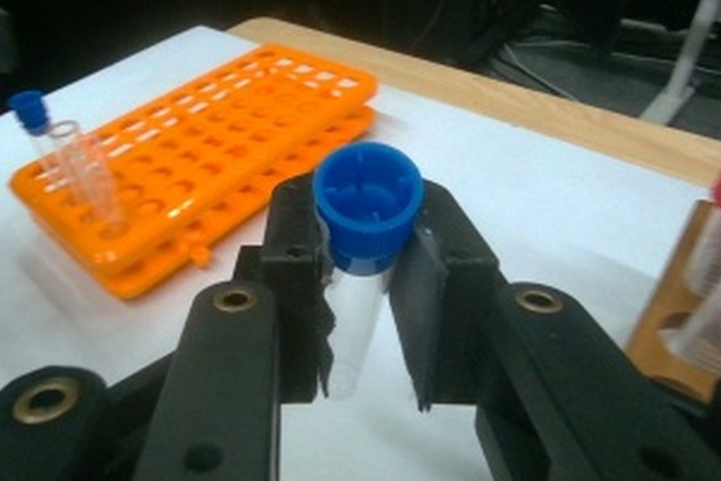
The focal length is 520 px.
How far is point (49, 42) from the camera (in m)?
1.020
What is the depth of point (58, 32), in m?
1.040
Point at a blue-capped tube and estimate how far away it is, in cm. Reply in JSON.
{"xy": [366, 179], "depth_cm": 8.0}
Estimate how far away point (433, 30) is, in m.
1.556
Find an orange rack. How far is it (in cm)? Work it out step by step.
Pixel: (239, 131)
Edge pixels: (61, 243), (373, 82)
Apparent size = √((373 − 61)² + (243 − 82)²) = 351 px
Physical size ≈ 23.6 cm
Depth = focal length × physical size ÷ apparent size = 520 × 23.6 ÷ 351 = 35.0 cm
